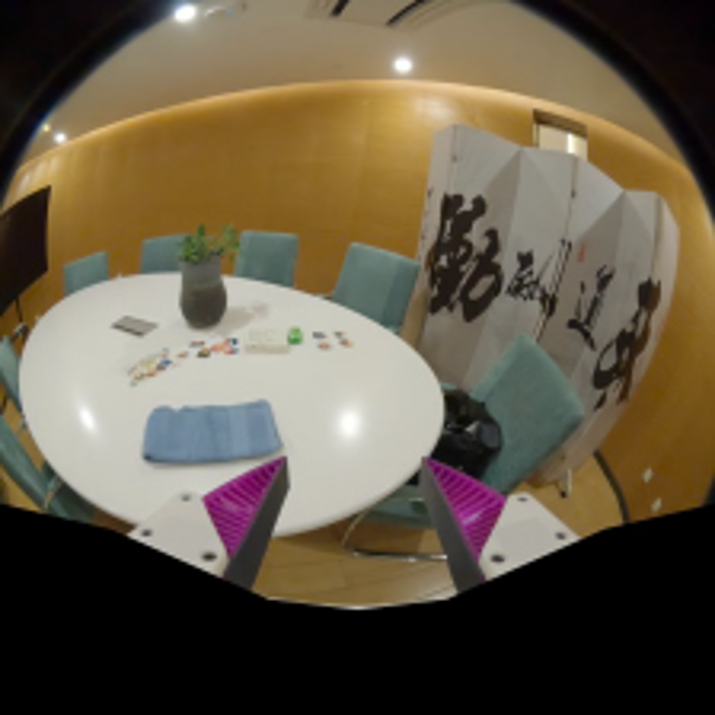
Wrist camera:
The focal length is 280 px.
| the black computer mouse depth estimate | No black computer mouse in this image. |
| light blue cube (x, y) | Not found. |
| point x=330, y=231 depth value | 279 cm. |
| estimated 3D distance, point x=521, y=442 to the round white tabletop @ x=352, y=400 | 55 cm. |
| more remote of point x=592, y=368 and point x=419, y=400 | Point x=592, y=368. |
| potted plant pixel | x=205, y=282 |
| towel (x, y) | x=218, y=429 |
